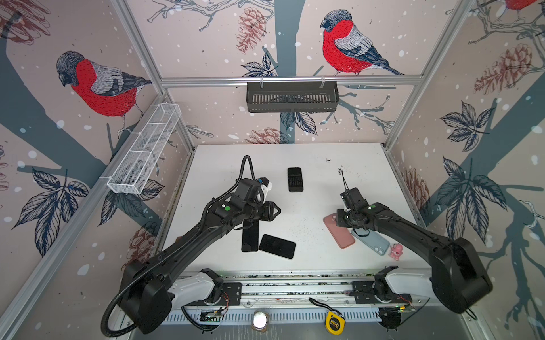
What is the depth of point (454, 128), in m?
0.776
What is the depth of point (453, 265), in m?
0.422
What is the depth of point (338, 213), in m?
0.801
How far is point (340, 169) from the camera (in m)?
1.121
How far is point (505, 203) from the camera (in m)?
0.601
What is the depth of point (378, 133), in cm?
121.3
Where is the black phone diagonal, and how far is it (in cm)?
(295, 184), 105.3 cm
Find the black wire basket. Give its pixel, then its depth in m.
(262, 97), 0.956 m
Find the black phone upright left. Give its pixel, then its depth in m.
(250, 238), 0.878 m
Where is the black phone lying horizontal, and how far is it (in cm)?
(277, 248), 83.2 cm
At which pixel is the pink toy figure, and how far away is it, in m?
(396, 252), 0.815 m
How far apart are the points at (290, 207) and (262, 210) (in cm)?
31.9
